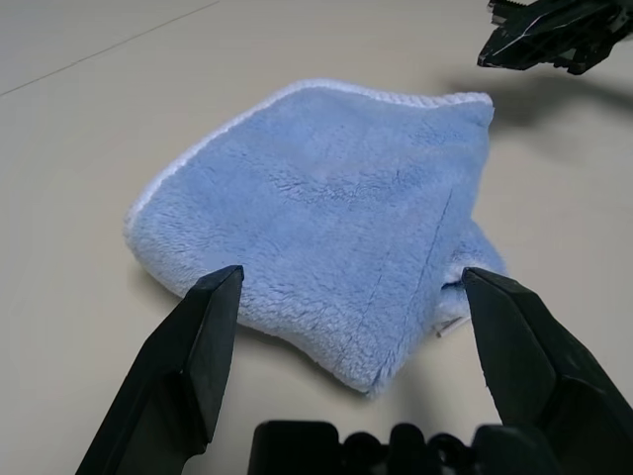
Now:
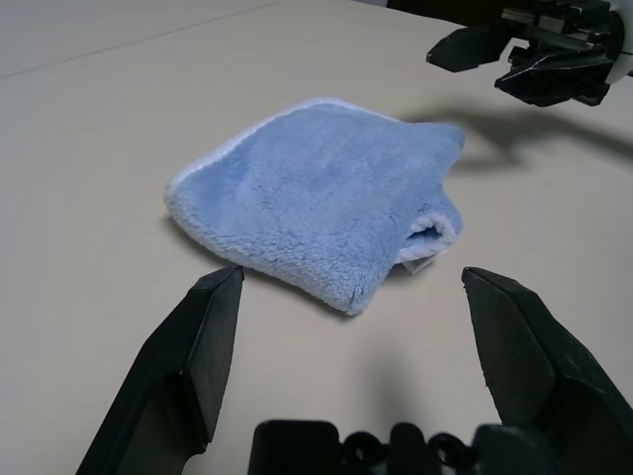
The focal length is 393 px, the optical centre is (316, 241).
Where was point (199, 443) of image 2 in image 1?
on the gripper
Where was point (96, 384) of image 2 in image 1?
out of view
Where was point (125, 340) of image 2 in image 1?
hidden
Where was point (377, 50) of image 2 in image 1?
[366, 19]
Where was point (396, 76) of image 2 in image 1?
[391, 49]
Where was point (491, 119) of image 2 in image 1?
[505, 91]
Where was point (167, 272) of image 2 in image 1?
hidden
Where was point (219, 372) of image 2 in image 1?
on the gripper
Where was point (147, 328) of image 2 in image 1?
hidden
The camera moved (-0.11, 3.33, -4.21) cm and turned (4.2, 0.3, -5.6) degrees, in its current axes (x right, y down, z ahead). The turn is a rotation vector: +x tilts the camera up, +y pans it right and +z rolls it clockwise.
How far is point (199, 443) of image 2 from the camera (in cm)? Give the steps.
Match in image 1: it moves with the camera, so can't triangulate
Depth by eye ≈ 8.5 cm
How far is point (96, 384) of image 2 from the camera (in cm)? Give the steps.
Match in image 1: out of view, so can't triangulate
Depth by eye ≈ 15.9 cm
